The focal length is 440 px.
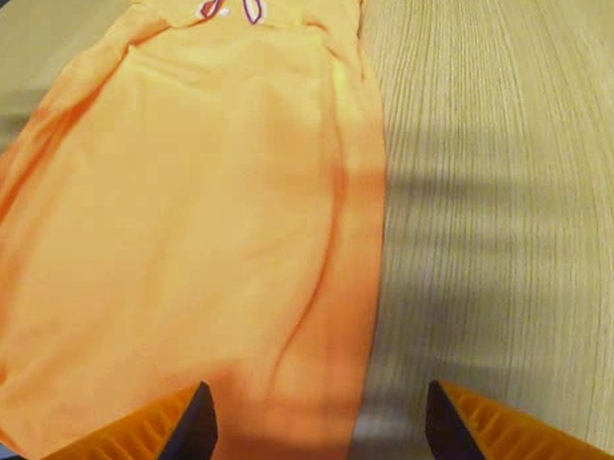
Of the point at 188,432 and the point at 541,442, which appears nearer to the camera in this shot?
the point at 541,442

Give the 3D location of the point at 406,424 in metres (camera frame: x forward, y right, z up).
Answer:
(0.168, 0.043, -0.098)

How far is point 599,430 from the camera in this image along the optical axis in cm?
14.9

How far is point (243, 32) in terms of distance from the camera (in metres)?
0.301

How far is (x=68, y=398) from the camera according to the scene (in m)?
0.181

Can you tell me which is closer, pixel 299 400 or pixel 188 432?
pixel 188 432

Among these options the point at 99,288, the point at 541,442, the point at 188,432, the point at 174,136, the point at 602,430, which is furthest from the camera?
the point at 174,136

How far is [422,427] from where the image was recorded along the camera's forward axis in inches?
6.55

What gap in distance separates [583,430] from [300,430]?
0.445 feet

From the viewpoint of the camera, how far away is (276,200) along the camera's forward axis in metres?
0.224

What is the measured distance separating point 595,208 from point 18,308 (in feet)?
1.119

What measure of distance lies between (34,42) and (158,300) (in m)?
0.417

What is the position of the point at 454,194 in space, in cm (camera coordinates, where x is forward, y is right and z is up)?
(22.0, 7.9, 2.2)

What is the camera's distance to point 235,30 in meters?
0.306

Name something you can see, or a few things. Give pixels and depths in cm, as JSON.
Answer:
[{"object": "table", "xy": [601, 232], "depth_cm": 19.7}]

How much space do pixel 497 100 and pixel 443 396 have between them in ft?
0.697

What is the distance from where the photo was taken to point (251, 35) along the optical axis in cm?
29.8

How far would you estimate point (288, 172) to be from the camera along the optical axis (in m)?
0.231
